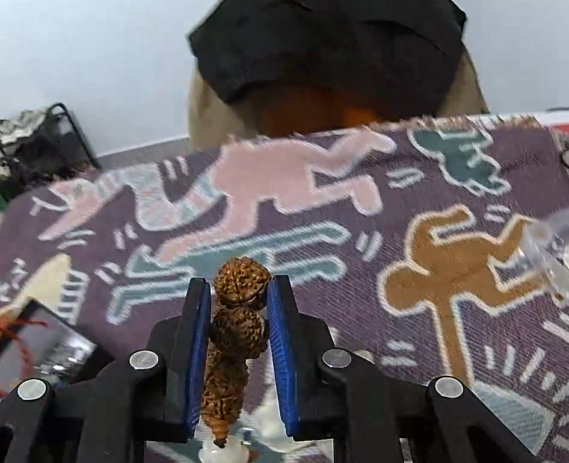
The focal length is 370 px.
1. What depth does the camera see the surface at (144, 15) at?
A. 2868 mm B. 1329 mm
B
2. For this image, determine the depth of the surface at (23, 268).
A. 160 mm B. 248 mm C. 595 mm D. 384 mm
D
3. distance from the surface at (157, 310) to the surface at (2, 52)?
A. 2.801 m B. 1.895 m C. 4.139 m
B
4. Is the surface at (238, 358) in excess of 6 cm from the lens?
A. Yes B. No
A
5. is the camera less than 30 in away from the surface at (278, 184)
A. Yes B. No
A
